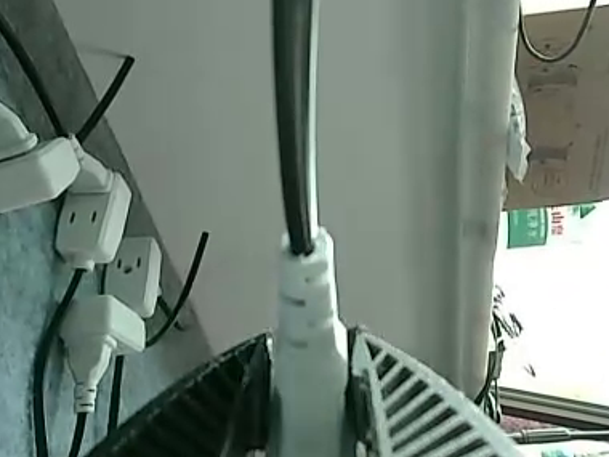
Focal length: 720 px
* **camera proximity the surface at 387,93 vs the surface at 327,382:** the surface at 327,382
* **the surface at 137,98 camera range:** 479 millimeters
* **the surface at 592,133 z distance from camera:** 547 millimeters
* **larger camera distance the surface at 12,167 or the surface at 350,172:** the surface at 350,172
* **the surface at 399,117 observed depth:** 487 millimeters
